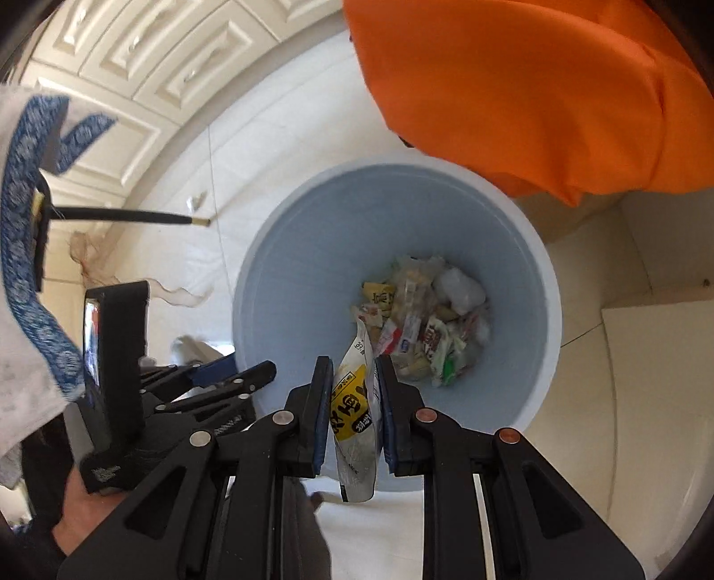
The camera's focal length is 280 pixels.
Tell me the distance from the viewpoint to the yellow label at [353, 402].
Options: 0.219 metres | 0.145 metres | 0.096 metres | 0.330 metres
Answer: 0.096 metres
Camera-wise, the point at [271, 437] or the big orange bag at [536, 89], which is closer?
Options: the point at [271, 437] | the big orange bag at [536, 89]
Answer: the point at [271, 437]
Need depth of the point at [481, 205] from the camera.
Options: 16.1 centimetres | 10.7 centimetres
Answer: 16.1 centimetres
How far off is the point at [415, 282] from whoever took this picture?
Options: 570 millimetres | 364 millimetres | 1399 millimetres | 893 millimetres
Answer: 364 millimetres
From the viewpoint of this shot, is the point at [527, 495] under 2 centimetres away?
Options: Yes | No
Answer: No
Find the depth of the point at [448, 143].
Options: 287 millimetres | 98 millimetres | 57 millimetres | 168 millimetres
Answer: 168 millimetres
